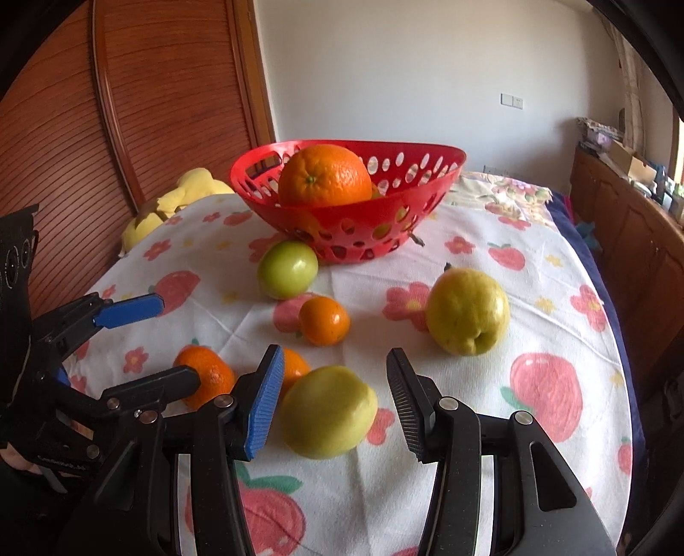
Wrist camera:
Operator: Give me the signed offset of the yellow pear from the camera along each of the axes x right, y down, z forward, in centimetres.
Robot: (7.7, 1.6, 13.9)
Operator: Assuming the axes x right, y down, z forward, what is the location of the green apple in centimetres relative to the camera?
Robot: (-3.7, -1.0, 20.6)
